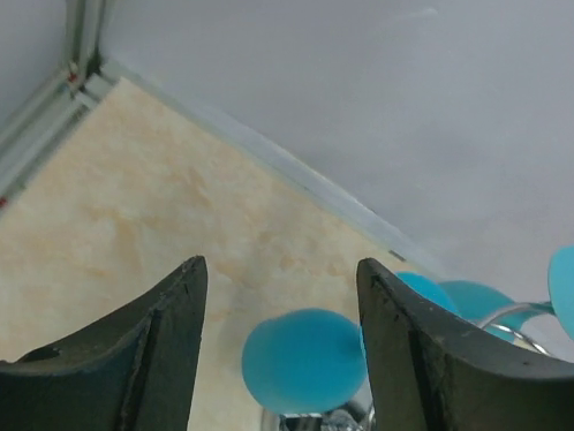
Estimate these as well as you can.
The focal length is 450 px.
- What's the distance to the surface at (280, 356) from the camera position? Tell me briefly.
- 12.8 inches from the camera.
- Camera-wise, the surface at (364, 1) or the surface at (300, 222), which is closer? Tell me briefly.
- The surface at (364, 1), it seems.
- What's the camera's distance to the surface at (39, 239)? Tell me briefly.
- Approximately 15.7 inches.
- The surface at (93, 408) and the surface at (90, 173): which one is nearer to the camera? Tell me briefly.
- The surface at (93, 408), by the look of it.
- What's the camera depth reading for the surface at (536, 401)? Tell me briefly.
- Roughly 1.9 inches from the viewpoint.
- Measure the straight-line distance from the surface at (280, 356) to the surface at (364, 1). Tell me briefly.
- They're about 11.4 inches apart.
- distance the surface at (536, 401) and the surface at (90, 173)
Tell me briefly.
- About 17.9 inches, straight-line.
